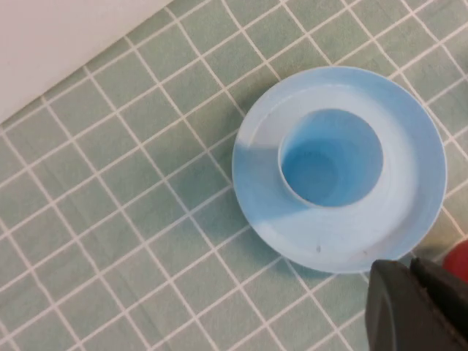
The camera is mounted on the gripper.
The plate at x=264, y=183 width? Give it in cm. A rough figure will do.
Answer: 20 cm
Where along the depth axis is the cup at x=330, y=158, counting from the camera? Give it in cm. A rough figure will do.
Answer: 42 cm
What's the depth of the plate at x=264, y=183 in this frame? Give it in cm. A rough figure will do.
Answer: 42 cm
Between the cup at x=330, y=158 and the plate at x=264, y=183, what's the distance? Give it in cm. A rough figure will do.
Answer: 7 cm
